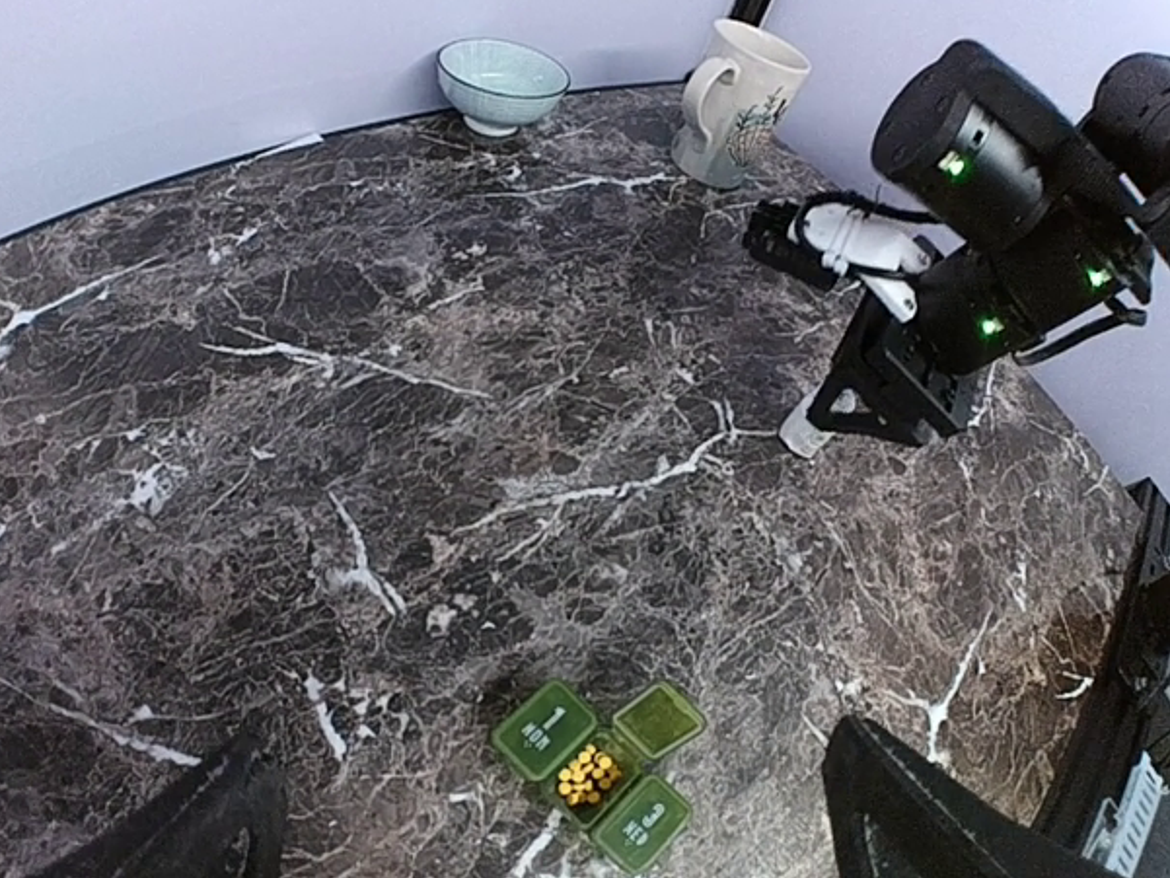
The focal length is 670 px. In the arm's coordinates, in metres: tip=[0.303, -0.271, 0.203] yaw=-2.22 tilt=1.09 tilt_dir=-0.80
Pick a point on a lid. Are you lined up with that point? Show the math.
Lid: pixel (544, 732)
Spot straight below the gripper: (436, 823)
Offset right in the picture ≈ 0.040 m
Offset up in the picture ≈ 0.038 m
Picture right, in the arm's axes = (cos(yaw), sin(yaw)) = (cos(-2.22), sin(-2.22)) = (-0.605, -0.797)
Picture up, in the arm's axes = (-sin(yaw), cos(yaw)) = (0.797, -0.605)
Move = offset right × picture right + offset up × picture up = 0.040 × (-0.605, -0.797) + 0.038 × (0.797, -0.605) = (0.006, -0.055) m
New position = tip + move = (0.303, -0.271) + (0.006, -0.055) = (0.309, -0.326) m
Length of the move = √(0.006² + (-0.055)²) = 0.055 m
Lined up (within 0.02 m)? 0.055 ≥ 0.02, so no
